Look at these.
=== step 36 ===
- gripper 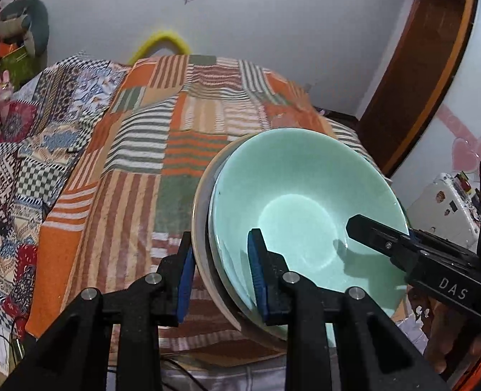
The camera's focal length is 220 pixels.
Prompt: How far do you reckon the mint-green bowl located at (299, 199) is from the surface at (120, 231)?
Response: It comes to 8.9 inches.

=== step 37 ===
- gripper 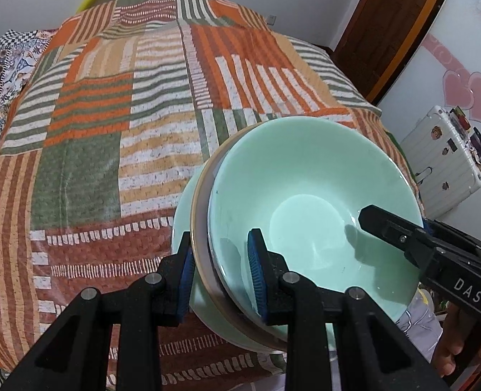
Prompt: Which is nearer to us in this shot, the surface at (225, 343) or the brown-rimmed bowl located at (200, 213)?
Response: The brown-rimmed bowl located at (200, 213) is nearer.

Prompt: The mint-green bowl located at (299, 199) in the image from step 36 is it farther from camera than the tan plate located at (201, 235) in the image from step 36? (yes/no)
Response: Yes

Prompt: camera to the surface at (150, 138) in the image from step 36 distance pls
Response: Approximately 14.7 inches.

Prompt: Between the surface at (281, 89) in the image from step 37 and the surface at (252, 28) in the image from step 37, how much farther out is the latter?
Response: The surface at (252, 28) in the image from step 37 is farther by 2.2 inches.

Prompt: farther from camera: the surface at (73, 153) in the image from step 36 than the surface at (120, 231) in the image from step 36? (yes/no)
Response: Yes

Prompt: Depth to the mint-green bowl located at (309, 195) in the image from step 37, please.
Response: Depth: 6.6 inches.

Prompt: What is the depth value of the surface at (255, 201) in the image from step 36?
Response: 5.8 inches, roughly.

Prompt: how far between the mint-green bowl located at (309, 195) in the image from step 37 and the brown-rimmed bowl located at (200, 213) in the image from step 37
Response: About 3.7 inches, straight-line.

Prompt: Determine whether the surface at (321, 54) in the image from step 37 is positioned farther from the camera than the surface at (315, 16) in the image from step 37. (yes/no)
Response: No

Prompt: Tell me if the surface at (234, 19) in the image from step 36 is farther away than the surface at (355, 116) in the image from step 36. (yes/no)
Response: No

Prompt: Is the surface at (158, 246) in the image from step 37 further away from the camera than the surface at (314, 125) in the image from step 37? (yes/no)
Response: Yes

